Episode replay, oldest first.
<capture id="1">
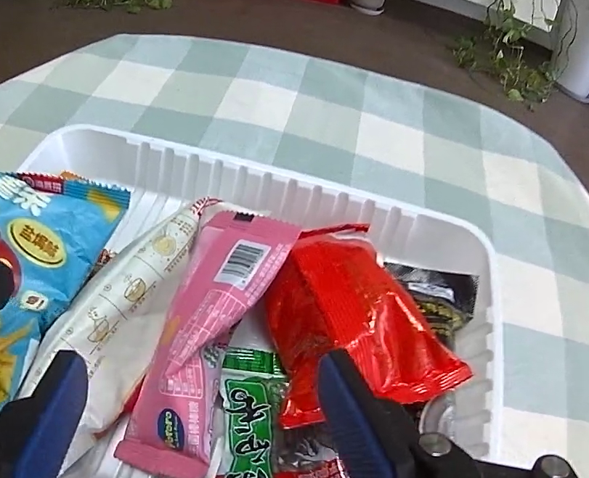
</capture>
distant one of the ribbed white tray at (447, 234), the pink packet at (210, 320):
the ribbed white tray
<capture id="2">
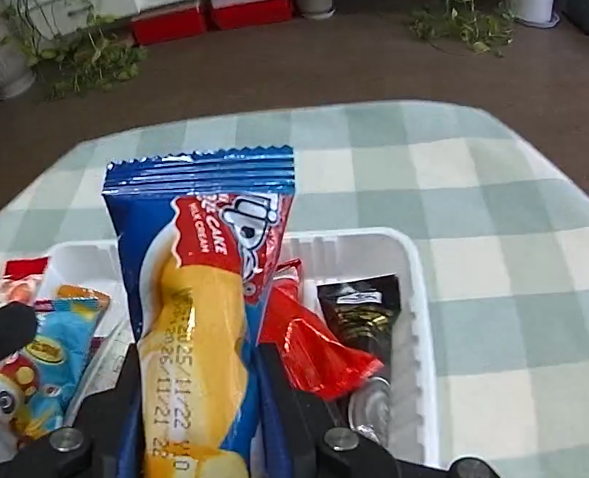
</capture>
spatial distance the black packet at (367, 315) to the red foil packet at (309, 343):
5 centimetres
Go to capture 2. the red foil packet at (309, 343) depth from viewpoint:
21 centimetres
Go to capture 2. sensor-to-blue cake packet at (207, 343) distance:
9 centimetres
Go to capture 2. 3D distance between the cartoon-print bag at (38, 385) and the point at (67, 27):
197 centimetres
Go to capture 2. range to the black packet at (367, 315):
24 centimetres
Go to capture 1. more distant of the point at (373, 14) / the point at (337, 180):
the point at (373, 14)
